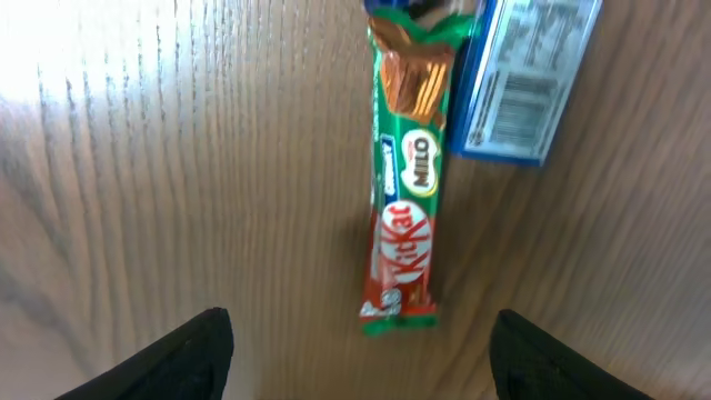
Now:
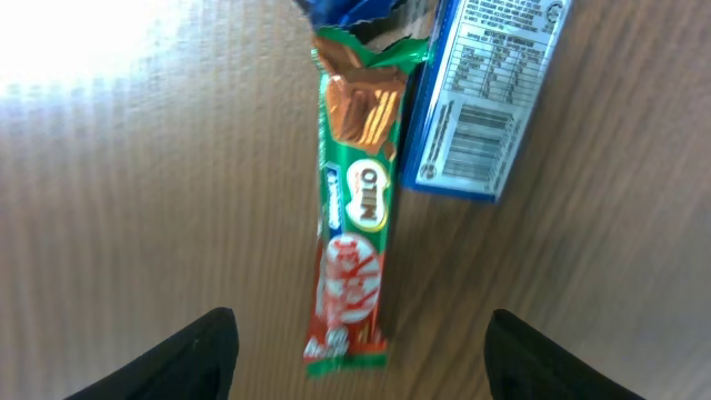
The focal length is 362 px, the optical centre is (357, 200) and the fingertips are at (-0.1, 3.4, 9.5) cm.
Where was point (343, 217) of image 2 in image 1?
[398, 184]
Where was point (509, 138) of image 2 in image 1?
[553, 103]
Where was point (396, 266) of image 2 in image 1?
[443, 231]
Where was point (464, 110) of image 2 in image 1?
[510, 79]
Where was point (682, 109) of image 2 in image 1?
out of view
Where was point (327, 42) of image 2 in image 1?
[381, 22]
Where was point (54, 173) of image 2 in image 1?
[141, 155]
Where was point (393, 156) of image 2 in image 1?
[443, 125]
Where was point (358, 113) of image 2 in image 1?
[411, 86]
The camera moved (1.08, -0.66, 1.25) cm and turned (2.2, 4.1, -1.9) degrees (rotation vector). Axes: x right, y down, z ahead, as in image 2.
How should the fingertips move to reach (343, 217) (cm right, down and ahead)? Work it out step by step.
Same point in image 1: (398, 184)
Lens distortion: small
With the camera's turn undone = (398, 184) rotated by (-2.2, -4.1, 1.9) degrees = (372, 199)
Shift in x = 372 - 343 = 29 px
Pixels from centre = 372 - 357 = 15 px
Depth = (focal length * move right - pixels from centre * move ahead) / shift = (362 * 1.08 - 15 * 1.25) / 29 = (390.96 - 18.75) / 29 = 372.21 / 29 = 12.8 cm
Right of the camera = (x - centre x) * depth / focal length = (343 - 357) * 12.8 / 362 = -0.5 cm
Down from the camera = (y - centre y) * depth / focal length = (217 - 200) * 12.8 / 362 = 0.6 cm
Offset = (right, down, depth) - fingertips = (-0.5, 0.6, 12.8) - (-0.1, 3.4, 9.5) = (-0.4, -2.8, 3.3) cm
Between the fingers? no
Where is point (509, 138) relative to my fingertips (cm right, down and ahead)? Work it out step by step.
Same point in image 1: (553, 103)
Lens distortion: small, but the parallax is too slight for a reliable depth
Depth by eye ~ 12.4 cm
Right of the camera = (x - centre x) * depth / focal length = (509 - 357) * 12.4 / 362 = 5.2 cm
Down from the camera = (y - centre y) * depth / focal length = (138 - 200) * 12.4 / 362 = -2.1 cm
Offset = (right, down, depth) - fingertips = (5.2, -2.1, 12.4) - (-0.1, 3.4, 9.5) = (5.3, -5.5, 2.9) cm
Between the fingers? no
